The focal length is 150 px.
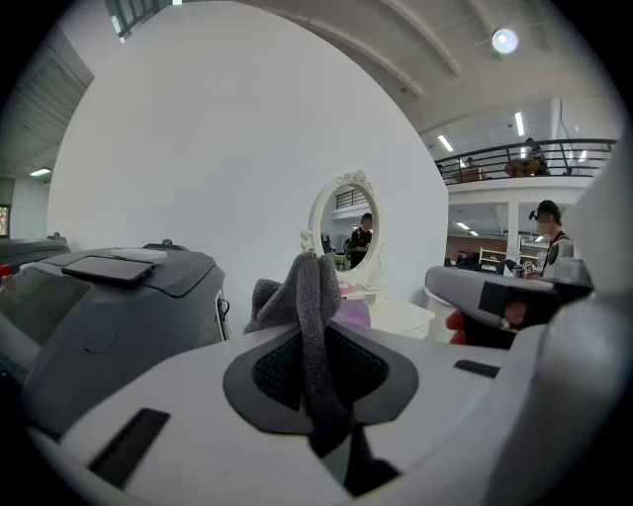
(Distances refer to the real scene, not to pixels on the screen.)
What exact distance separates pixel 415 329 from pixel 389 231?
2.314 feet

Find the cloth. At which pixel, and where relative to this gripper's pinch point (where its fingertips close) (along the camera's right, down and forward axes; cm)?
(314, 316), offset (-0.9, -1.0, -1.5)

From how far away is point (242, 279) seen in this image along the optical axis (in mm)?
699

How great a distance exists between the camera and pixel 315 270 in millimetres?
104

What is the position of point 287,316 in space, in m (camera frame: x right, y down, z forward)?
(-0.021, 0.048, 0.104)

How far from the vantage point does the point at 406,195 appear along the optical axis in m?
1.128

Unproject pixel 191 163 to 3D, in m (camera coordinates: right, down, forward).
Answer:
(-0.573, -0.407, 0.510)

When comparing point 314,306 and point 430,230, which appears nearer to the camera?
point 314,306

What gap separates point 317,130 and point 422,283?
5.710ft

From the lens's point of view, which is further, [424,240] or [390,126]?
[424,240]

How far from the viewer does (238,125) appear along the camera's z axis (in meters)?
0.560

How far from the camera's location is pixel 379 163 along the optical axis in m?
0.955

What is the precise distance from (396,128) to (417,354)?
1.618 meters

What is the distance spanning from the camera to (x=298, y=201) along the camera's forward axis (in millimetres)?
758

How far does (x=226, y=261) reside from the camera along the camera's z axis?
655 millimetres

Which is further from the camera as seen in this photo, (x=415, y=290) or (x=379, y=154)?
(x=415, y=290)

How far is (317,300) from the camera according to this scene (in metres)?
0.098

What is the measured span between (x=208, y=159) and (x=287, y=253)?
609 mm
